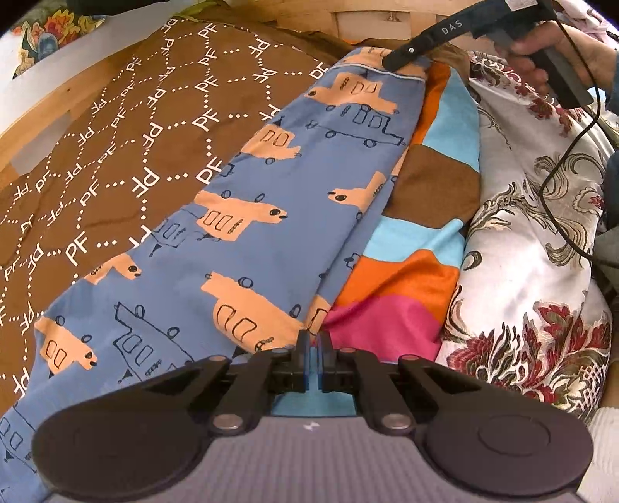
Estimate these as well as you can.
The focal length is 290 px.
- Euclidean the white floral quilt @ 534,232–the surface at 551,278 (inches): 1.5
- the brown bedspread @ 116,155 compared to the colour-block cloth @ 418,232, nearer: colour-block cloth
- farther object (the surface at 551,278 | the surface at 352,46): surface at 352,46
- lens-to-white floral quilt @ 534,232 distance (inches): 6.6
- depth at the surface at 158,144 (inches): 10.5
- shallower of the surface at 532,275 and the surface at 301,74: surface at 532,275
